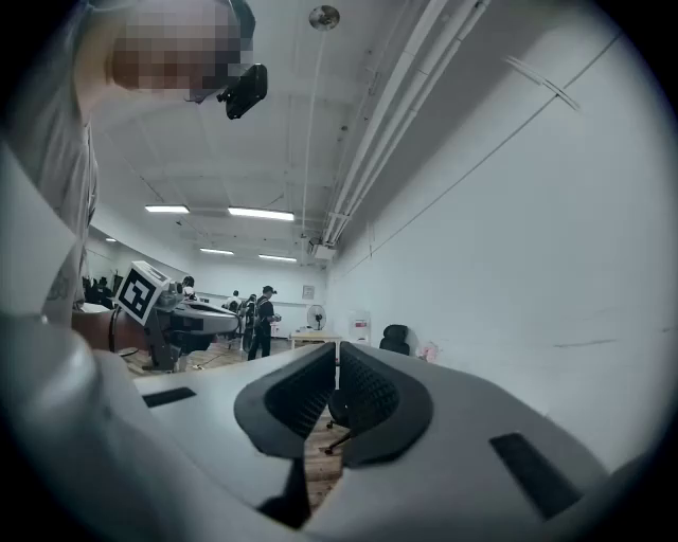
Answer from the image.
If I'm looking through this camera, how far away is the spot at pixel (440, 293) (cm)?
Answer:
around 108.6 cm
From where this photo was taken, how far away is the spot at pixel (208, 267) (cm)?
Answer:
around 468.8 cm
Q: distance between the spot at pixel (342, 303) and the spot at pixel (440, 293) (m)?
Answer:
around 2.796 m
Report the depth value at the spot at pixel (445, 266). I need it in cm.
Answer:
around 106.3 cm
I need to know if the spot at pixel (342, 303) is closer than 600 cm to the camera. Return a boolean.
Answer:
true
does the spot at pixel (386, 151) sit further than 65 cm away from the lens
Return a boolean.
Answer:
true
